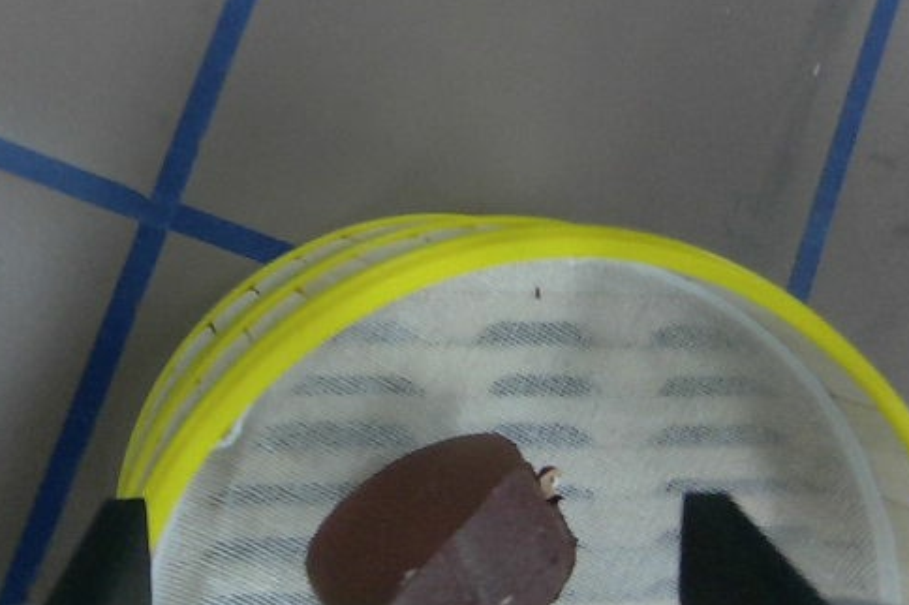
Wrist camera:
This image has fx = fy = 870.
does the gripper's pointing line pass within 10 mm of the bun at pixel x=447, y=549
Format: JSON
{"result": false}
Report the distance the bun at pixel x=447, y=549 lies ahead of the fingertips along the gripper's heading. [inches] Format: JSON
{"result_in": 1.4}
